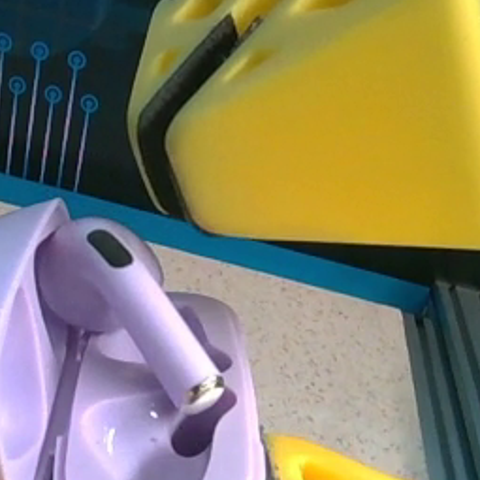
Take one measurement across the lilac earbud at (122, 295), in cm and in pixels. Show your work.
Physical size ~ 2.4 cm
Endpoints: (47, 238), (213, 365)
Size in pixels = sqrt((213 - 47)**2 + (365 - 238)**2) = 209 px
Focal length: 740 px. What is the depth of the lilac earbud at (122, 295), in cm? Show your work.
Depth = focal length * physical size / size in pixels = 740 * 2.4 / 209 = 8.5 cm
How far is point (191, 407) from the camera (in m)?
0.08
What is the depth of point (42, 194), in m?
0.73
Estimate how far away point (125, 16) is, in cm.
66.0
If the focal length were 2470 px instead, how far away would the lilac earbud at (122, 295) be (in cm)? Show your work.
Depth = focal length * physical size / size in pixels = 2470 * 2.4 / 209 = 28.4 cm
